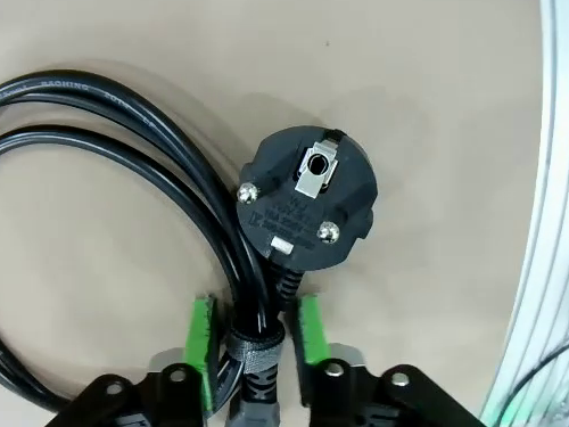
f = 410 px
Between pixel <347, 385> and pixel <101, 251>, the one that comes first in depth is pixel <347, 385>.
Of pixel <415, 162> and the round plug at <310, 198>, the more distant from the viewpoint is pixel <415, 162>.
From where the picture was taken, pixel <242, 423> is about 15 centimetres away.
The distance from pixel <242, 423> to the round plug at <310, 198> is 10 centimetres.
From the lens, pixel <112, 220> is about 14 centimetres away.
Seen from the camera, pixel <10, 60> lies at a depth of 11 centimetres.
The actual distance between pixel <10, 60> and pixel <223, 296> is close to 12 centimetres.
